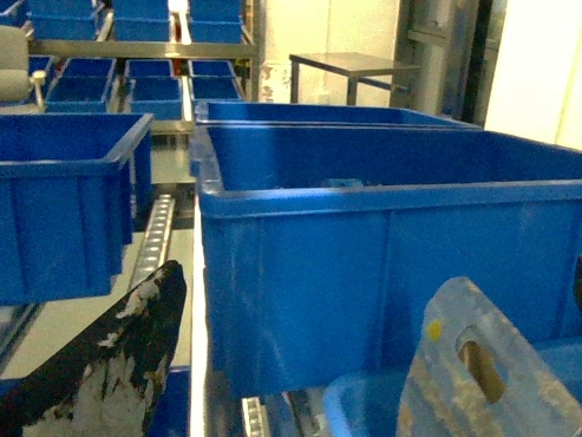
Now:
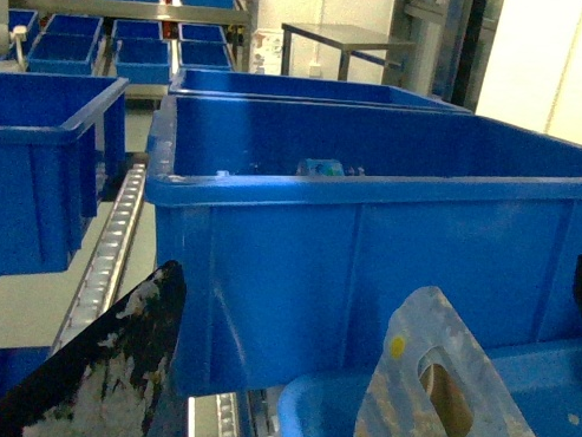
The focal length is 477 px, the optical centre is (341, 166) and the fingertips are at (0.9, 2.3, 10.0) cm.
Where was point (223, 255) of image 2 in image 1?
[270, 262]
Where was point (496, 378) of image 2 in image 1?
[525, 343]
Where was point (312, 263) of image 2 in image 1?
[349, 268]
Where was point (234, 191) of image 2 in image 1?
[279, 203]
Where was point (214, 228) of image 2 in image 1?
[262, 237]
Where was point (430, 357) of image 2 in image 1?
[464, 335]
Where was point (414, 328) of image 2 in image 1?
[449, 312]
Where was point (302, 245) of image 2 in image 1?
[340, 250]
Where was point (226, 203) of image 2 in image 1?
[272, 214]
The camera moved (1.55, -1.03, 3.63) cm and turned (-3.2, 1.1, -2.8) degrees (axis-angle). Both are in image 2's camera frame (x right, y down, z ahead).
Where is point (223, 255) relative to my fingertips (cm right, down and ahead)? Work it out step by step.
Same point in image 1: (270, 262)
Lens distortion: small
Without the rotation = (270, 262) rotated by (3.2, -1.1, 2.8) degrees = (257, 231)
Disparity in x = 257 - 223 = 34 px
Pixels from centre = 257 - 341 = -84 px
Depth = (focal length * move right - pixels from centre * move ahead) / disparity = (477 * 1.55 - (-84) * 3.63) / 34 = (739.35 - (-304.92)) / 34 = 1044.27 / 34 = 30.7 cm
Right of the camera = (x - centre x) * depth / focal length = (223 - 341) * 30.7 / 477 = -7.6 cm
Down from the camera = (y - centre y) * depth / focal length = (255 - 166) * 30.7 / 477 = 5.7 cm
From the fingertips = (right, down, depth) - fingertips = (-7.6, 5.7, 30.7) - (0.9, 2.3, 10.0) = (-8.5, 3.4, 20.7) cm
Between the fingers? no
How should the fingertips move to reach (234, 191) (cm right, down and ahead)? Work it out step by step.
Same point in image 1: (279, 203)
Lens distortion: small
Without the rotation = (279, 203) rotated by (3.2, -1.1, 2.8) degrees = (269, 173)
Disparity in x = 269 - 234 = 35 px
Pixels from centre = 269 - 341 = -72 px
Depth = (focal length * move right - pixels from centre * move ahead) / disparity = (477 * 1.55 - (-72) * 3.63) / 35 = (739.35 - (-261.36)) / 35 = 1000.71 / 35 = 28.6 cm
Right of the camera = (x - centre x) * depth / focal length = (234 - 341) * 28.6 / 477 = -6.4 cm
Down from the camera = (y - centre y) * depth / focal length = (191 - 166) * 28.6 / 477 = 1.5 cm
From the fingertips = (right, down, depth) - fingertips = (-6.4, 1.5, 28.6) - (0.9, 2.3, 10.0) = (-7.3, -0.8, 18.6) cm
Between the fingers? no
